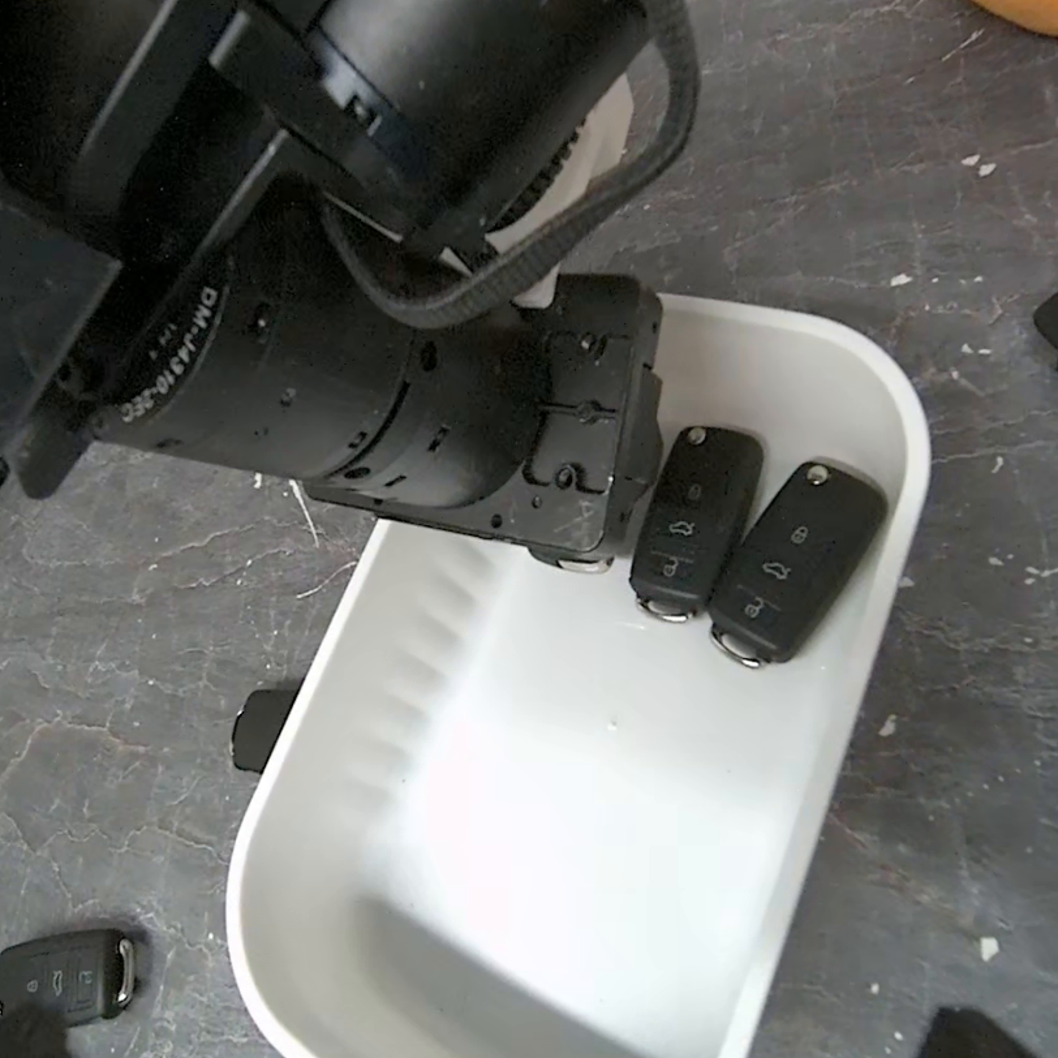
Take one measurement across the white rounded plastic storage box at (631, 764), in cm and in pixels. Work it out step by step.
Actual size ≈ 16.4 cm
Edge pixels: (315, 662), (821, 825)
Apparent size = √((821 − 315)² + (825 − 662)²) = 532 px
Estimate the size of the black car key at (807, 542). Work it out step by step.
Actual size ≈ 6.9 cm
Edge pixels: (730, 656), (854, 474)
Apparent size = √((854 − 730)² + (656 − 474)²) = 220 px
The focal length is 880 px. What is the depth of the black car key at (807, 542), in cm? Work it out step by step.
Distance = focal length × actual size ÷ apparent size = 880 × 6.9 ÷ 220 = 27.6 cm
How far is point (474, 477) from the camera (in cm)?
21.4
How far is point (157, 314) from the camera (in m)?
0.137
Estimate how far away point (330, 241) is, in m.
0.154
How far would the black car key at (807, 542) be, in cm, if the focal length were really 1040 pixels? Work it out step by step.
Distance = focal length × actual size ÷ apparent size = 1040 × 6.9 ÷ 220 = 32.6 cm
